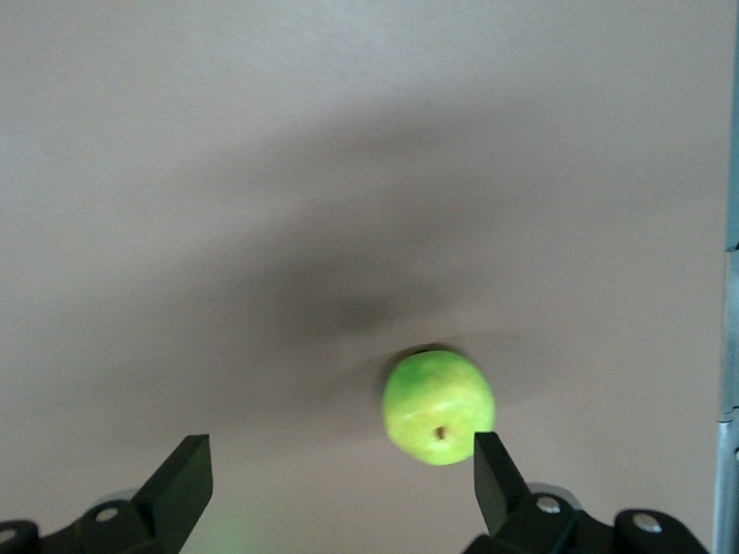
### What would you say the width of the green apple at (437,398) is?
~8.1 cm.

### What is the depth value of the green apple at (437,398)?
~31.2 cm.

